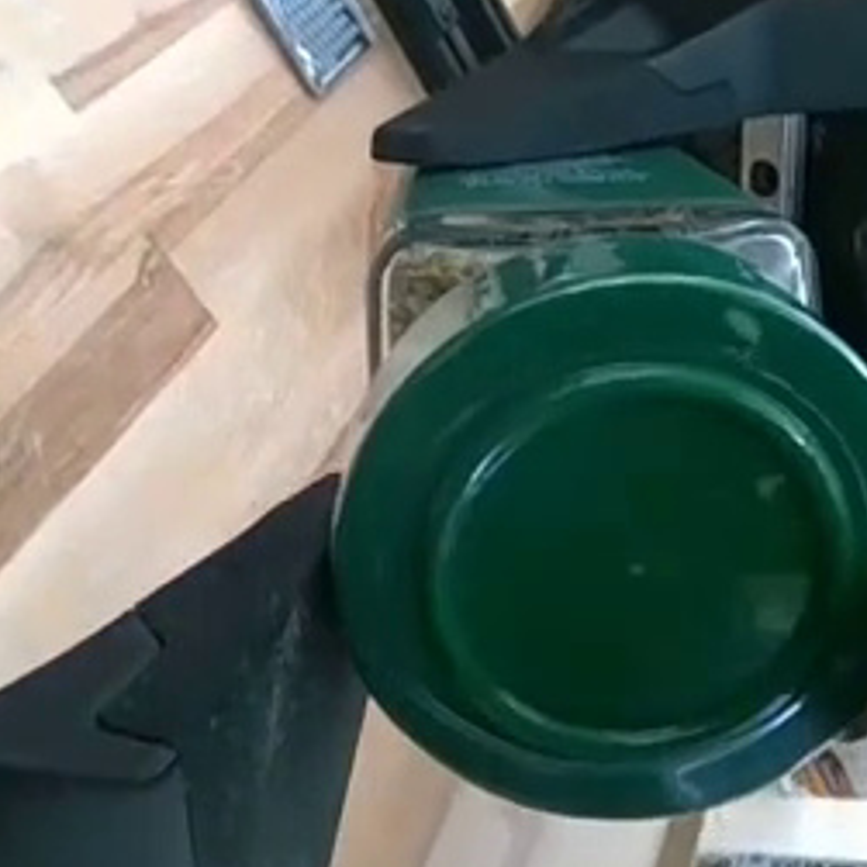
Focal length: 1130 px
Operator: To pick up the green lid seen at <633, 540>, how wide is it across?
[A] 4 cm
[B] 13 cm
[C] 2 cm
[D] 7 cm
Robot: A
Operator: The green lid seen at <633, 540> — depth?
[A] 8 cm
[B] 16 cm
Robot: A
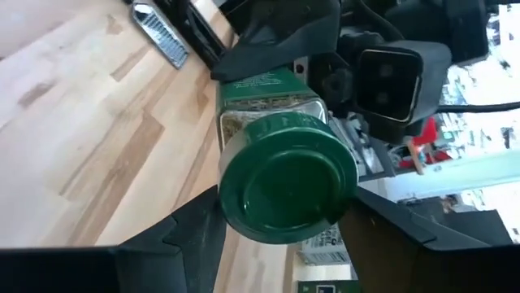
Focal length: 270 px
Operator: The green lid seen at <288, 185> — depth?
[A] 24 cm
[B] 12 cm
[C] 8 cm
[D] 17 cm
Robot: C
